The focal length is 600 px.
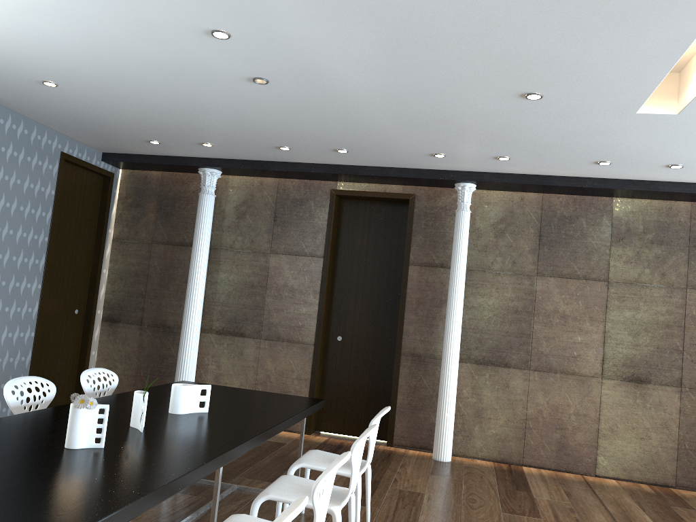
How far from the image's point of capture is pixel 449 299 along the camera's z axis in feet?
20.8

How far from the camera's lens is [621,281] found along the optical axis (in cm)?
628

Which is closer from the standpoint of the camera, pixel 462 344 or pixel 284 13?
pixel 284 13

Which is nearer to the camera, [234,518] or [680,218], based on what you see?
[234,518]

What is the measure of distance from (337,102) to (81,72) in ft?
6.32

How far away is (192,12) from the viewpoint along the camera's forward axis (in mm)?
3368

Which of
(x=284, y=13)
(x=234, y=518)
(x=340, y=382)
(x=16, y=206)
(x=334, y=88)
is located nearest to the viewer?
(x=234, y=518)

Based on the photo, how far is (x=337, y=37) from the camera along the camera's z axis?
3.49 meters

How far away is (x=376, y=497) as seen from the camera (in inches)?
186

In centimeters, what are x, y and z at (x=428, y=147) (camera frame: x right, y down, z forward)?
(74, -105, 554)

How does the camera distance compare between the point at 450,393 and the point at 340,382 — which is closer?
the point at 450,393

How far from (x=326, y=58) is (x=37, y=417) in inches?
104

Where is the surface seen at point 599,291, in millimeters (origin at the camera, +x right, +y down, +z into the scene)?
(2639, 317, 6316)

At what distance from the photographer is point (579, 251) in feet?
21.0

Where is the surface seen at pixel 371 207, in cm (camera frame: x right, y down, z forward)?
(28, -63, 713)

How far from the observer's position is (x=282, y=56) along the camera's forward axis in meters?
3.84

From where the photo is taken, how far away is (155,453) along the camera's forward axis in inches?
103

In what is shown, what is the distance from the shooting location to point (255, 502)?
3080 millimetres

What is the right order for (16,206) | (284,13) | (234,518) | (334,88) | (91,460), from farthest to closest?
(16,206) > (334,88) > (284,13) > (234,518) > (91,460)

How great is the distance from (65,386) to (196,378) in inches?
58.6

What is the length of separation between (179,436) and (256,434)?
0.42 metres

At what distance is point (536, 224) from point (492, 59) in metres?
3.26

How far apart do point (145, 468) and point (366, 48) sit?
102 inches
